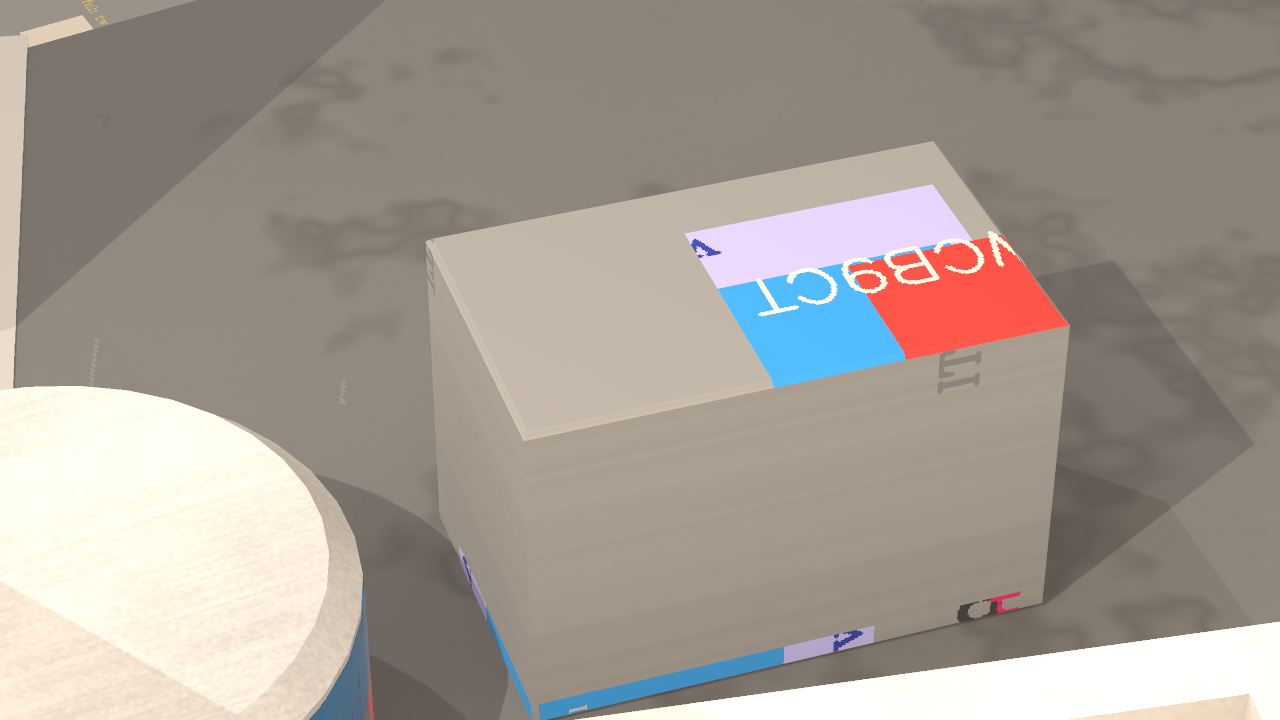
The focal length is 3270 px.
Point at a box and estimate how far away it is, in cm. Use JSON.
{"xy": [742, 424], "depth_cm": 41.7}
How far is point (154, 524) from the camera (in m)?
0.415
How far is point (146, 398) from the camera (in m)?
0.435
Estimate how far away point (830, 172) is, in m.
0.451
